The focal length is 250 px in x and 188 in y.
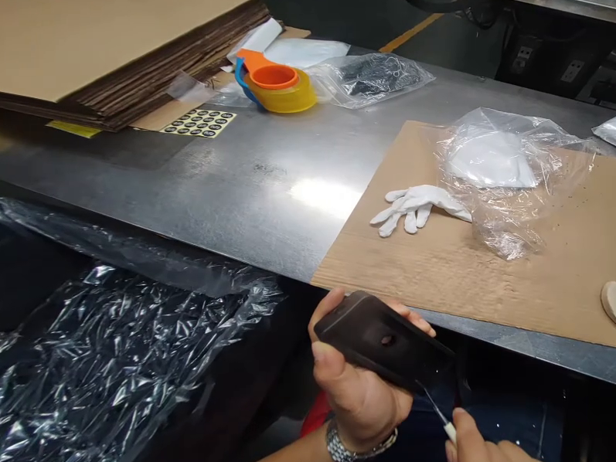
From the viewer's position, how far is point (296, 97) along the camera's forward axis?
523 mm

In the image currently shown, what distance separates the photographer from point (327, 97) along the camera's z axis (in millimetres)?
537

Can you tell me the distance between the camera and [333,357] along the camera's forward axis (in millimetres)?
160

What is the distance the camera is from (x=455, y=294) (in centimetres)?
27.6

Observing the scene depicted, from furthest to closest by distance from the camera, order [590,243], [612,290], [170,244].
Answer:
[170,244], [590,243], [612,290]

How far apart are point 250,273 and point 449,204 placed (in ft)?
1.07

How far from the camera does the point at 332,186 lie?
1.391 feet

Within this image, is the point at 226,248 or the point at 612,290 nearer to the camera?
the point at 612,290

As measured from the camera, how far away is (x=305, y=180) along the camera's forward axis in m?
0.45

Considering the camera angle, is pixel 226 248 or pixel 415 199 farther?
pixel 226 248

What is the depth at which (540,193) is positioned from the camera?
288 mm

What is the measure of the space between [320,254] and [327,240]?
2.8cm

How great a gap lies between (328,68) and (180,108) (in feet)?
0.94

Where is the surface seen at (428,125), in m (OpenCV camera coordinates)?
(0.206, -0.267, 0.421)

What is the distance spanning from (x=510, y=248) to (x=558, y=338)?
0.524 ft

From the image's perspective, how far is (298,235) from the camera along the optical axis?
0.40 m

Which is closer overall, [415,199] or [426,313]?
[426,313]

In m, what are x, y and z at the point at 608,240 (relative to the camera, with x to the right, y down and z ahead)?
(0.426, 0.021, 0.220)

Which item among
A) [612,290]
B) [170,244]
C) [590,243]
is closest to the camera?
[612,290]

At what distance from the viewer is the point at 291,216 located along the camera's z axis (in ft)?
1.37

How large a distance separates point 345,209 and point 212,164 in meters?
0.25

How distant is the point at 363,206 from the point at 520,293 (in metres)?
0.28

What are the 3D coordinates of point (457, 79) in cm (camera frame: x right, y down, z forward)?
(31.5, -47.5, 48.7)
